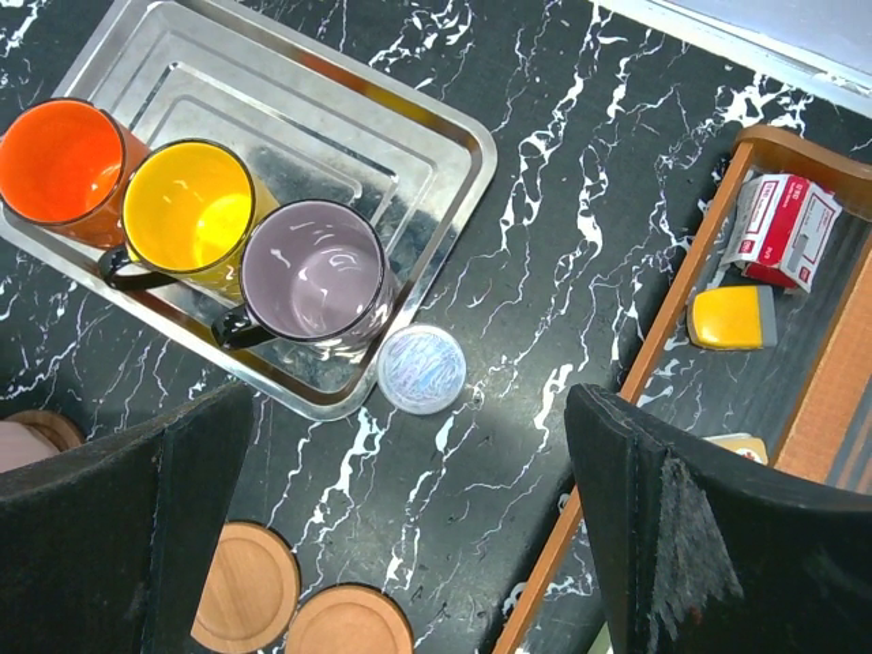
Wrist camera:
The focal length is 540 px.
Camera's view: is leftward or rightward the way to push the purple cup at (316,278) so it ends up touching the red-orange cup at (68,157)? Leftward
If the purple cup at (316,278) were moved to the opposite side of the gripper, would it then be to the left of the gripper from the camera's view? No
If fog creeps into the image from the bottom edge, which of the red-orange cup at (68,157) or the purple cup at (316,278) is swallowed first? The purple cup
To separate the red-orange cup at (68,157) from the gripper, is it good advice to move the red-orange cup at (68,157) toward the camera image's left? Yes
